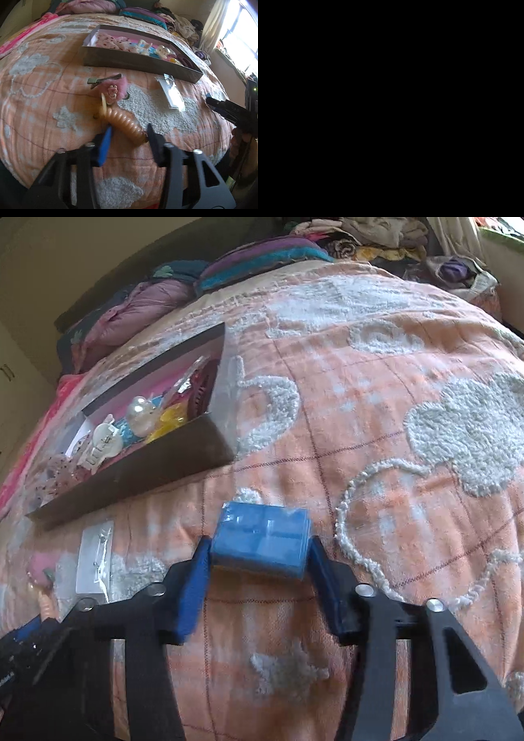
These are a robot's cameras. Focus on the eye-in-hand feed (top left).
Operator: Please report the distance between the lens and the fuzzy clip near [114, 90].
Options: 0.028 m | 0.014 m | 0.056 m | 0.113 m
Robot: 0.113 m
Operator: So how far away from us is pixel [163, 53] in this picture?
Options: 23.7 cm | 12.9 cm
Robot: 23.7 cm
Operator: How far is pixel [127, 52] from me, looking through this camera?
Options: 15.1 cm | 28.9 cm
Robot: 15.1 cm
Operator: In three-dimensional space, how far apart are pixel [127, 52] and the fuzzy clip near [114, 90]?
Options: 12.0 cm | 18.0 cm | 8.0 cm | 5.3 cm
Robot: 8.0 cm
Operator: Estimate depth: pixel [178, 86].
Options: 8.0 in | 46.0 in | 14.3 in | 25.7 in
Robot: 8.0 in
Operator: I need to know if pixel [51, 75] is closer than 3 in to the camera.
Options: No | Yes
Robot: No
